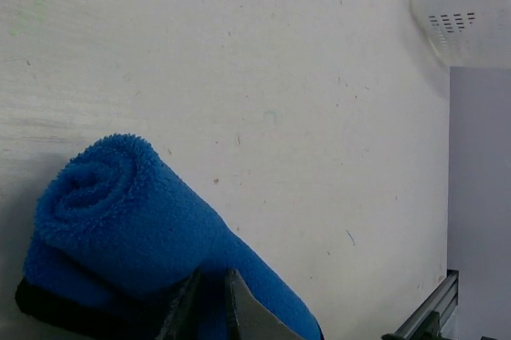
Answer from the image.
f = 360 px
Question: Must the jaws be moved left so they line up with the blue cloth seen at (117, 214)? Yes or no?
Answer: yes

